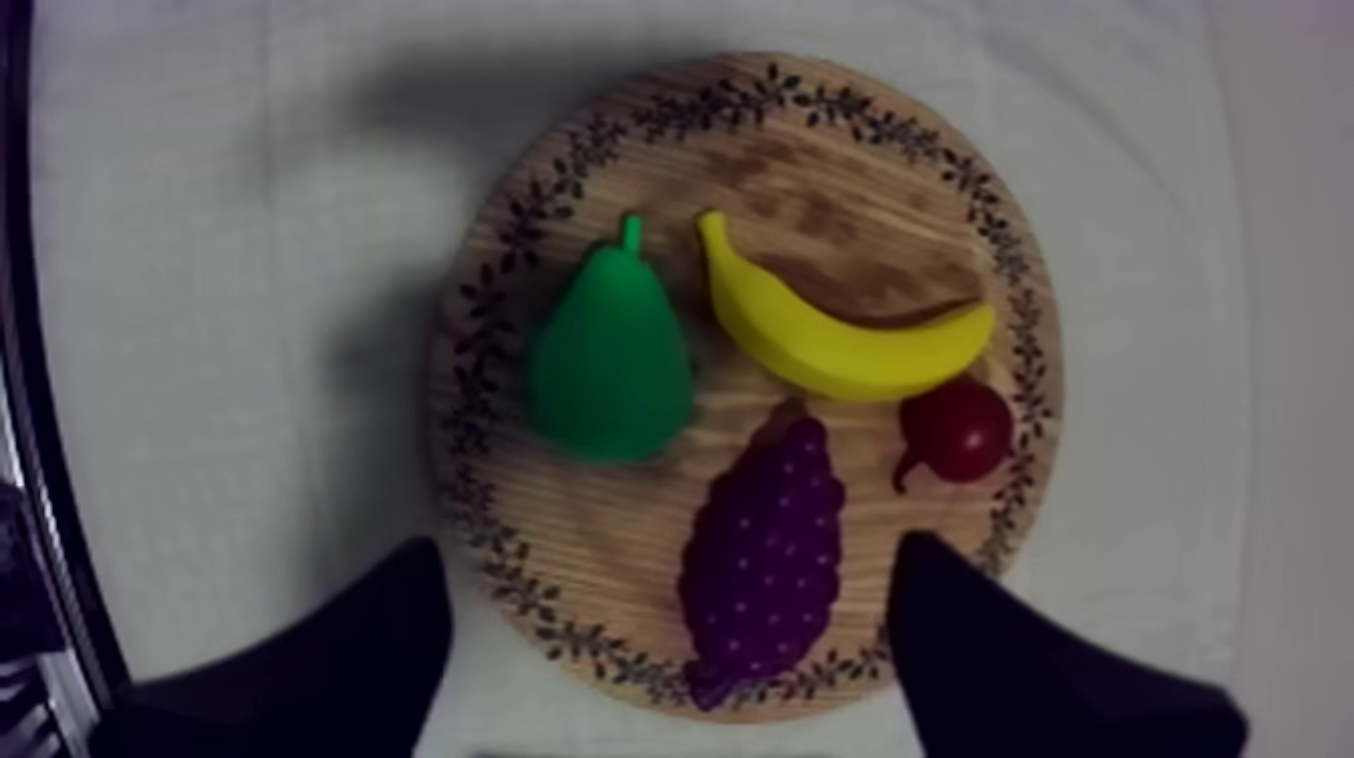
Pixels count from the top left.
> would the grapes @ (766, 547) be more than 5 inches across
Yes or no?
No.
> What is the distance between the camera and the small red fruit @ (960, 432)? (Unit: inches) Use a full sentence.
The camera is separated from the small red fruit @ (960, 432) by 13.0 inches.
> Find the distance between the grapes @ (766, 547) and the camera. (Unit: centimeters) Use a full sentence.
The grapes @ (766, 547) appears at a camera distance of 30.4 centimeters.
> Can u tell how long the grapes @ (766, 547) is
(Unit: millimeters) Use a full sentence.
The true length of the grapes @ (766, 547), not its pixel size, is 113 millimeters.
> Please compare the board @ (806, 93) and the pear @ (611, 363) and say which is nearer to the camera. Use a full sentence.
Of the board @ (806, 93) and the pear @ (611, 363), the lower depth value goes to the pear.
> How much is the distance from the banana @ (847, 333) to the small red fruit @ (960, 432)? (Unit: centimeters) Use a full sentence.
The direct distance between the banana @ (847, 333) and the small red fruit @ (960, 432) works out to 7.0 centimeters.
